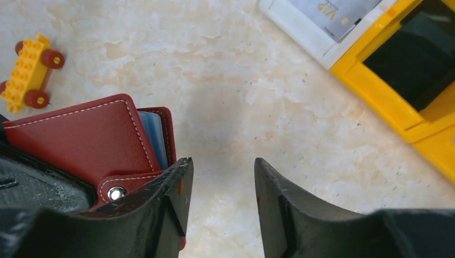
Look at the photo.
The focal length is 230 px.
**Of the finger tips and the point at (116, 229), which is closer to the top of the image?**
the finger tips

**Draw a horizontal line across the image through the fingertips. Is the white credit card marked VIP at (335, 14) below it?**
no

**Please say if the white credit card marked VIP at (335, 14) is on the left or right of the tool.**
right

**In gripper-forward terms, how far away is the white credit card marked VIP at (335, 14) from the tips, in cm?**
~22.4 cm

